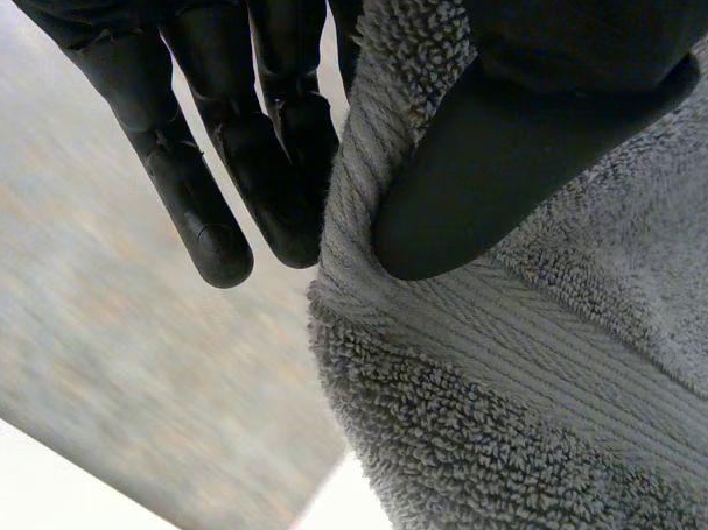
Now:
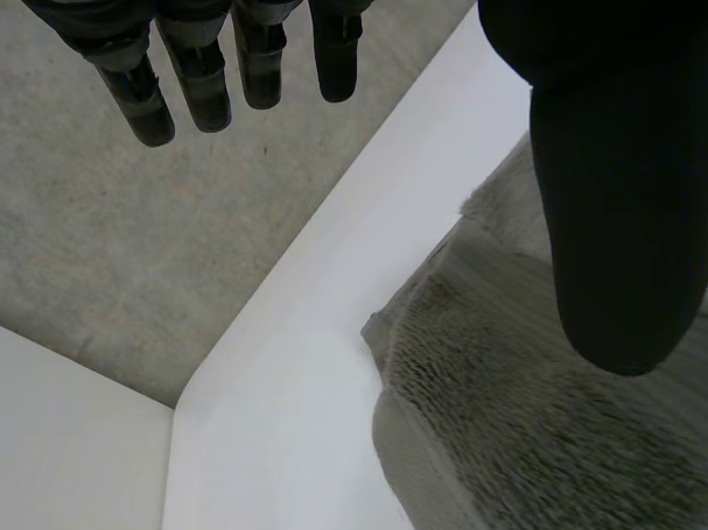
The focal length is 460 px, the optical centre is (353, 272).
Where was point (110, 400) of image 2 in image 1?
out of view
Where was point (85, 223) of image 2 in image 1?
[209, 404]
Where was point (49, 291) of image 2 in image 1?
[171, 465]
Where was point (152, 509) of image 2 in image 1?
out of view
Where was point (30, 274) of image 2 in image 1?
[159, 449]
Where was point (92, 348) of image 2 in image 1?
[203, 520]
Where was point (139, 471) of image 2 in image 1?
out of view
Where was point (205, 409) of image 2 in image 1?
out of view
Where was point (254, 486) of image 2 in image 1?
out of view
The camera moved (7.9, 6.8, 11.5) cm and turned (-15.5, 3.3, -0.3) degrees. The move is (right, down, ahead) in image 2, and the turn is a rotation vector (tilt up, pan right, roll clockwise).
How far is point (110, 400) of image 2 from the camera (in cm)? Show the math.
Match in image 1: out of view, so can't triangulate
Estimated depth ≈ 55.4 cm
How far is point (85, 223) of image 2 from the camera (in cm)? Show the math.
Match in image 1: (209, 404)
Lens distortion: small
Without the rotation = (209, 404) rotated by (15.5, -3.3, 0.3) degrees = (185, 277)
Shift in x = 185 - 85 = 100 px
Pixels from centre = 185 - 353 = -168 px
Depth = (focal length · move right - pixels from centre · move ahead) / shift = (460 · 7.9 - (-168) · 11.5) / 100 = (3634 - (-1932)) / 100 = 5566 / 100 = 55.7 cm
